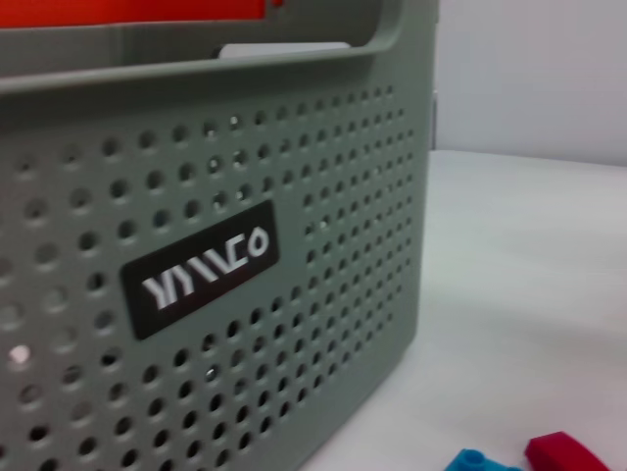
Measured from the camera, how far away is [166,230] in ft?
0.510

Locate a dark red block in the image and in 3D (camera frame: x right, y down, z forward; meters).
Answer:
(570,453), at (0.097, 0.080, 0.223)

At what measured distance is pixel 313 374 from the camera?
22.4cm

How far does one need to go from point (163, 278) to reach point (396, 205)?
0.132 meters

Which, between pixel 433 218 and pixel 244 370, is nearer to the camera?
pixel 244 370

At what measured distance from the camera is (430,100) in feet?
0.895

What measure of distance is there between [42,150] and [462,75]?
734 mm

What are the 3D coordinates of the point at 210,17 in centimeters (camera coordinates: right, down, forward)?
(-6.1, -14.0, 37.9)

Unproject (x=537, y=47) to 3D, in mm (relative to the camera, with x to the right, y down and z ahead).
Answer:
(276, -230, 724)

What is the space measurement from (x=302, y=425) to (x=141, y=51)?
0.289 meters

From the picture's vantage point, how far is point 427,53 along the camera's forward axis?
260 millimetres

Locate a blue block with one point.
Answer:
[478,461]

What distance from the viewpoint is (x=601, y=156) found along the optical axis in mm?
721

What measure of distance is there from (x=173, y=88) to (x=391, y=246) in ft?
0.466

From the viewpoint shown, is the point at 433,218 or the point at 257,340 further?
the point at 433,218

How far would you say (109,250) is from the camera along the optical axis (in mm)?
144

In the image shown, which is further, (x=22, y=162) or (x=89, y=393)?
(x=89, y=393)

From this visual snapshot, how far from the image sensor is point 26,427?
0.136 metres

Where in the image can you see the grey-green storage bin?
(196, 196)

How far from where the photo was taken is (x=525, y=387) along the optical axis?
0.946 feet
